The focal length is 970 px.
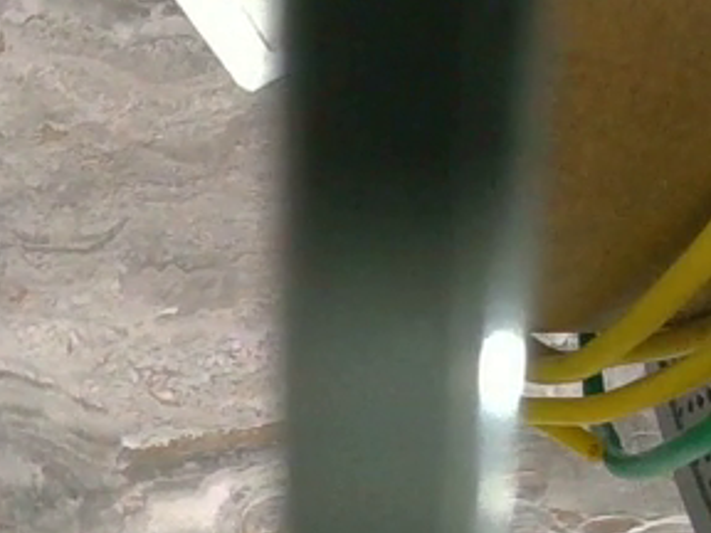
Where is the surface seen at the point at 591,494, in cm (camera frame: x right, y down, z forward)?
(6.8, 6.6, 28.1)

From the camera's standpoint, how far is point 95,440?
345 millimetres

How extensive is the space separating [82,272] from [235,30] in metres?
0.12

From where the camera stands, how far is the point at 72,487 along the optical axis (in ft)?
1.14

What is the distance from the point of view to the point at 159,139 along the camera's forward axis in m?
0.35

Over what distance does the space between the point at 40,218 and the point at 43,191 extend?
0.01 meters

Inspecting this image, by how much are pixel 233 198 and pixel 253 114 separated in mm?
30

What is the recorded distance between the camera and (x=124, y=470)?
0.34 metres

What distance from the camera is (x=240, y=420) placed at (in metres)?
0.32

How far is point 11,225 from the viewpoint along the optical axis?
36.9cm

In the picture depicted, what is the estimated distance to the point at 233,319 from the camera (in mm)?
329

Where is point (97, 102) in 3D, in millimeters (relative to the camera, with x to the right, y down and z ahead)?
(-96, -61, 359)

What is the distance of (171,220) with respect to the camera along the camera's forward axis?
0.34m

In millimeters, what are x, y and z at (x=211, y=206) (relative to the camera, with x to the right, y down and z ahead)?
(-51, -21, 337)

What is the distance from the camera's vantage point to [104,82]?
1.176ft
